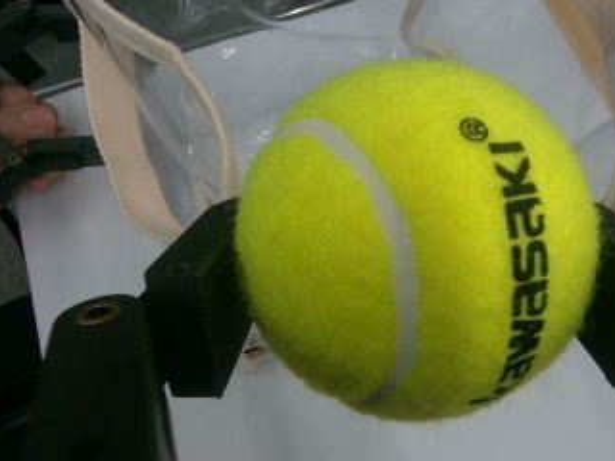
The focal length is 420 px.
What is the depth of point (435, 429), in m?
0.291
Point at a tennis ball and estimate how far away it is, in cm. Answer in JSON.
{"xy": [418, 239], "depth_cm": 6.0}
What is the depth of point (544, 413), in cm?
29.3
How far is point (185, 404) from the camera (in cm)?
29.6
